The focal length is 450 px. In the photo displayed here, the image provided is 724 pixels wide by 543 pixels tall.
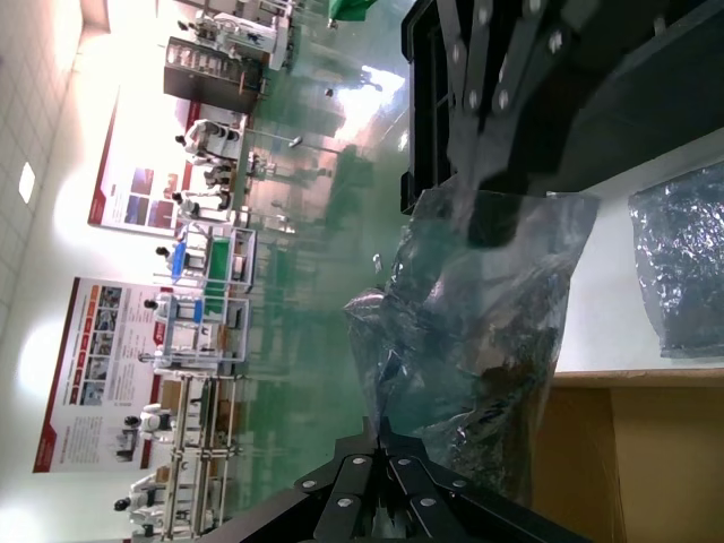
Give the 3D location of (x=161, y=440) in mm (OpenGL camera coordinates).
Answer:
(-2882, -2494, -6419)

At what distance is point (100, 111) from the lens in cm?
695.0

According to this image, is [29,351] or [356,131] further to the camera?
[29,351]

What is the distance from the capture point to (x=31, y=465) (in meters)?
6.099

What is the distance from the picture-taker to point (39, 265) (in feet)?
21.133

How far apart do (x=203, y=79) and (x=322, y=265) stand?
4562mm

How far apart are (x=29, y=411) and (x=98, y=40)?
5768mm

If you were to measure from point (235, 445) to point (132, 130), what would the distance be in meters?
5.113

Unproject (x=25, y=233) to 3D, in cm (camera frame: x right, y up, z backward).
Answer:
(-478.1, 51.4, -629.2)

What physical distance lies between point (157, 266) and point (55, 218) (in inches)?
62.60

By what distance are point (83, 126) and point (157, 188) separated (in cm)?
144.8

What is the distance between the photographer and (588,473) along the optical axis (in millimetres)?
430

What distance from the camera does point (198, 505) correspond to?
583.4cm

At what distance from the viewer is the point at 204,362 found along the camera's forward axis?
6.451 m

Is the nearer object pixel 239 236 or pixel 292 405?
pixel 292 405

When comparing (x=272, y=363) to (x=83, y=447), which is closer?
(x=272, y=363)

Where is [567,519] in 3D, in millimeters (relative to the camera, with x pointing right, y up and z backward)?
(193, -232, -408)

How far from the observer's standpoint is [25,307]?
248.45 inches

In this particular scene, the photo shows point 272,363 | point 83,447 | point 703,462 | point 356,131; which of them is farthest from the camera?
point 83,447

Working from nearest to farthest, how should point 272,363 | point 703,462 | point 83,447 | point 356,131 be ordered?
1. point 703,462
2. point 356,131
3. point 272,363
4. point 83,447

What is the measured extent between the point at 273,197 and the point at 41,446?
4785mm

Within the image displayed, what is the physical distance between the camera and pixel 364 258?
10.431 feet

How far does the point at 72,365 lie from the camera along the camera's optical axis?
21.133 ft
